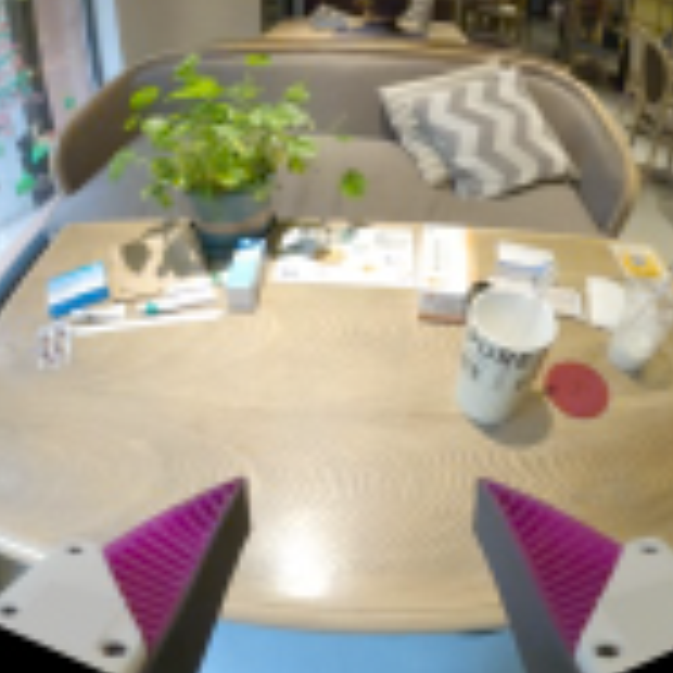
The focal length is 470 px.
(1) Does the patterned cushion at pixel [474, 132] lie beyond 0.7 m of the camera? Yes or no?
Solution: Yes
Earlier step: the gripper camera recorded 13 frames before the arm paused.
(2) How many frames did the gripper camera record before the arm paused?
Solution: It recorded 13 frames before the arm paused.
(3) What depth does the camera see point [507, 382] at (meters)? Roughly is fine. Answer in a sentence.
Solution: The camera is separated from point [507, 382] by 0.45 m.
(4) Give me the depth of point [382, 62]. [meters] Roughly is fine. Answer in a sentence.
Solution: Along the camera's viewing axis, point [382, 62] is 1.40 m out.
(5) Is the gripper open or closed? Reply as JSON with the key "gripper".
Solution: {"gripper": "open"}
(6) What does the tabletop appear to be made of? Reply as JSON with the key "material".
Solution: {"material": "wood"}
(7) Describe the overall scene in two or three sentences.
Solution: A light wooden table stands in front of a curved grey upholstered seat with a zigzag-patterned cushion on it. On the table are a potted green plant, a white cup with dark lettering, a round red disc, and various small boxes and papers. Two gripper fingers with purple inner surfaces reach in from the bottom corners.
